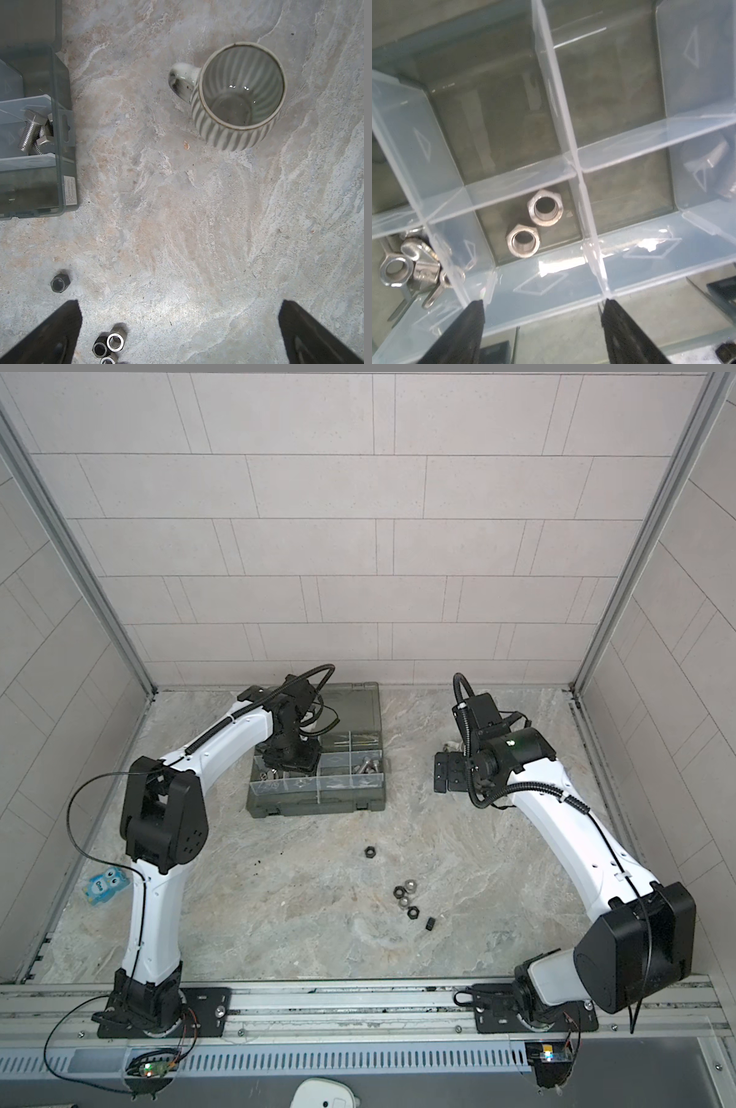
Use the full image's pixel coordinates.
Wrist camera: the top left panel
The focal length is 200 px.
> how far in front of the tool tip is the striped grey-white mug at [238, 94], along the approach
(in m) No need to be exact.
About 0.23 m
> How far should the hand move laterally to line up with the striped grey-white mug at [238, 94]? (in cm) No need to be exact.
Right by 8 cm
